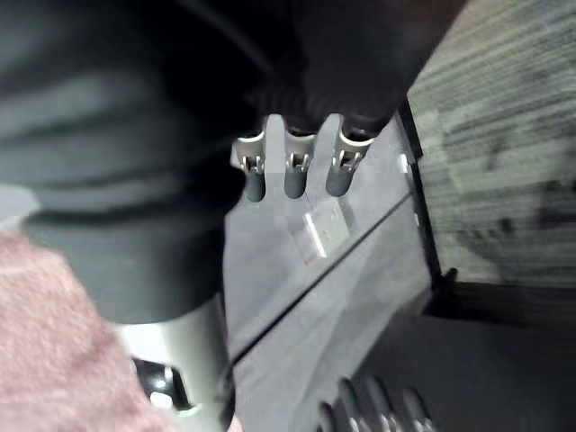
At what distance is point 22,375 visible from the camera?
20.7 centimetres

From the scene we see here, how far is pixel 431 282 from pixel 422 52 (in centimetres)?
82.7

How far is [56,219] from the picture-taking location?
2.02 inches

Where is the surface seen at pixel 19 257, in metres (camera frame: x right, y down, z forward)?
(-0.204, 0.023, 0.206)

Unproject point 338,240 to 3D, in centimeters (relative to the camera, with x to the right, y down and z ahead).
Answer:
(11.6, 2.7, 54.1)

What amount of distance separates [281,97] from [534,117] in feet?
2.16

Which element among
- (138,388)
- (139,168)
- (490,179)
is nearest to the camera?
(139,168)

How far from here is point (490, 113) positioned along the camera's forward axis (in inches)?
21.26

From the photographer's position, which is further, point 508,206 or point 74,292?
point 508,206

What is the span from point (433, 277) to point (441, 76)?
0.52 meters

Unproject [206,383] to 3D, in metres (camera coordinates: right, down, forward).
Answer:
(-0.025, 0.052, 0.090)

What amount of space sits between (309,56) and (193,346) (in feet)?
0.27

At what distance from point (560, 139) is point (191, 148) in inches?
27.60

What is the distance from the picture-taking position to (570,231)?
0.54m

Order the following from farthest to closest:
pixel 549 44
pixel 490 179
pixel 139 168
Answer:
1. pixel 490 179
2. pixel 549 44
3. pixel 139 168

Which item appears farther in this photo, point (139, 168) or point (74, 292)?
point (74, 292)

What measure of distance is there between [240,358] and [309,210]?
0.875 feet

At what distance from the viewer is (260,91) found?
0.06m

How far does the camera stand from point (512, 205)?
0.59 meters

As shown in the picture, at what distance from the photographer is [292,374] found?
0.45 metres

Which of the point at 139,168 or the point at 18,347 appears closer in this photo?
the point at 139,168

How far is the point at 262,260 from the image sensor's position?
0.42 m

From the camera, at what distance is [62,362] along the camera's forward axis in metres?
0.22
